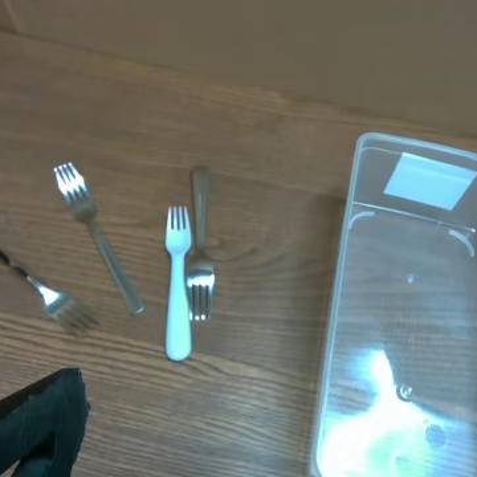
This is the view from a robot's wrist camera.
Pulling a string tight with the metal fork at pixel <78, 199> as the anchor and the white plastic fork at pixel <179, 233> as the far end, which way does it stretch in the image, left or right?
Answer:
Right
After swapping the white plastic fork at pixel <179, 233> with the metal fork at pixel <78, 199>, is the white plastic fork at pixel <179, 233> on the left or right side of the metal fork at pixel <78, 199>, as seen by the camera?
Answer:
Left
